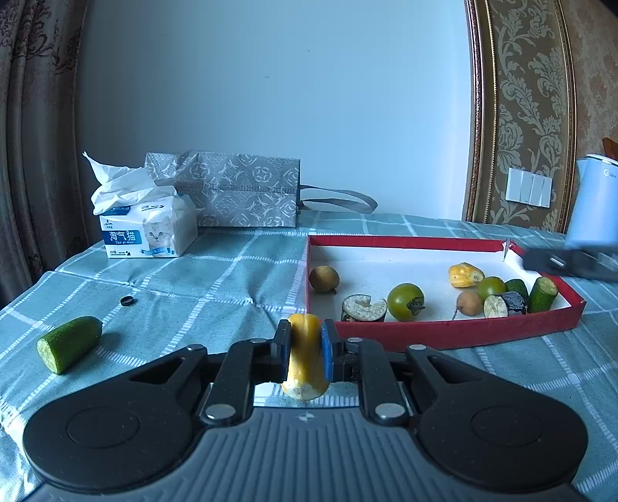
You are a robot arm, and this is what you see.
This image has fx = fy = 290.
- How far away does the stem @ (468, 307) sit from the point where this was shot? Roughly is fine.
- Around 25 cm.
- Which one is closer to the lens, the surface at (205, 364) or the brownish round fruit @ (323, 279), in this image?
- The surface at (205, 364), I think.
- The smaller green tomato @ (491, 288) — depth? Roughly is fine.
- 26 cm or so.
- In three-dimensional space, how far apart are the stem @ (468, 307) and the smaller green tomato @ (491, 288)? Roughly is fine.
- Around 4 cm, point to point.
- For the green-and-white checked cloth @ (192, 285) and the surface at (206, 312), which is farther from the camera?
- That would be the green-and-white checked cloth @ (192, 285).
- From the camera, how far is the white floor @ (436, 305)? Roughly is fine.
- Roughly 28 cm from the viewpoint.
